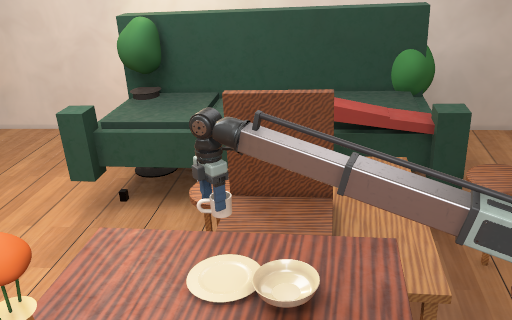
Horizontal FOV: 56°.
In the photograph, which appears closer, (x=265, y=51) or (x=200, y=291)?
(x=200, y=291)

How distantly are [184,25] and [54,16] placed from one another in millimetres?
1764

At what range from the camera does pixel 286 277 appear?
1.355m

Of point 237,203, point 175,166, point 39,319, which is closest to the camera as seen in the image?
point 39,319

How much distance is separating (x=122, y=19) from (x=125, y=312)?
9.461 ft

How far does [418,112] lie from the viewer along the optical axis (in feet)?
9.890

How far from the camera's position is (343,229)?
216.9 centimetres

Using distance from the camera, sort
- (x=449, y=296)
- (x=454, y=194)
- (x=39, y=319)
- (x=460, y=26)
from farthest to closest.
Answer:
1. (x=460, y=26)
2. (x=449, y=296)
3. (x=39, y=319)
4. (x=454, y=194)

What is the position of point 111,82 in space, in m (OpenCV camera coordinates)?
(-1.435, -0.770, 4.821)

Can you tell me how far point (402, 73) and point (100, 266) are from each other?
2.674 m

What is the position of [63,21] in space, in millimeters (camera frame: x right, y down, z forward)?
(-1842, -1325, 4643)

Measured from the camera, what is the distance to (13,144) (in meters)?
4.753

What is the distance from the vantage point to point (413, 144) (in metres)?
2.928

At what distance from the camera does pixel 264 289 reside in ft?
4.300

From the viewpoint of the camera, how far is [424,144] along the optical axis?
2.917 m

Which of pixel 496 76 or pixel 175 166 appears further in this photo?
pixel 496 76

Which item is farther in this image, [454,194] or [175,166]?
[175,166]

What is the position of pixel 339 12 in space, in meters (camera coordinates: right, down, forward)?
(0.588, -1.038, 3.416)

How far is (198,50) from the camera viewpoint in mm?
3678

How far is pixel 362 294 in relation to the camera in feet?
4.242

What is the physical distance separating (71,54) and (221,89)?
1.898 metres

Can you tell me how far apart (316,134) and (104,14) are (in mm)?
4021

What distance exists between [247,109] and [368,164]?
3.898 feet
